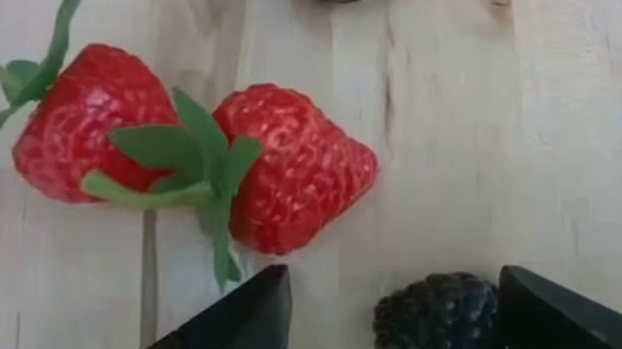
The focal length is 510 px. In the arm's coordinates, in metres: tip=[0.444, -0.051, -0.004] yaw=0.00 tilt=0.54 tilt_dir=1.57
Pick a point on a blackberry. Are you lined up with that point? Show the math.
Blackberry: pixel (436, 329)
Going straight down, the gripper lands at: (409, 287)
Error right in the image ≈ 0.005 m
Error up in the image ≈ -0.008 m
Image right, in the arm's axes = (cos(yaw), sin(yaw)) = (cos(0.00), sin(0.00)) = (1.000, 0.000)
Image up, in the arm's axes = (-sin(yaw), cos(yaw)) = (0.000, 1.000)
Move = error right * image right + error up * image up = 0.005 * (1.000, 0.000) + (-0.008) * (0.000, 1.000) = (0.005, -0.008) m
Goal = tip + move = (0.444, -0.051) + (0.005, -0.008) = (0.449, -0.059) m
Distance to move = sqrt(0.005^2 + (-0.008)^2) = 0.009 m
Lined up (within 0.02 m)? 0.009 < 0.02, so yes
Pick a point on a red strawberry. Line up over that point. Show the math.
Red strawberry: pixel (312, 174)
Going straight down, the gripper lands at: (409, 287)
Error right in the image ≈ -0.019 m
Error up in the image ≈ 0.020 m
Image right, in the arm's axes = (cos(yaw), sin(yaw)) = (cos(0.00), sin(0.00)) = (1.000, 0.000)
Image up, in the arm's axes = (-sin(yaw), cos(yaw)) = (0.000, 1.000)
Move = error right * image right + error up * image up = -0.019 * (1.000, 0.000) + 0.020 * (0.000, 1.000) = (-0.019, 0.020) m
Goal = tip + move = (0.444, -0.051) + (-0.019, 0.020) = (0.425, -0.031) m
Distance to move = sqrt((-0.019)^2 + 0.020^2) = 0.028 m
Lined up before moving (within 0.02 m)? 0.028 >= 0.02, so no
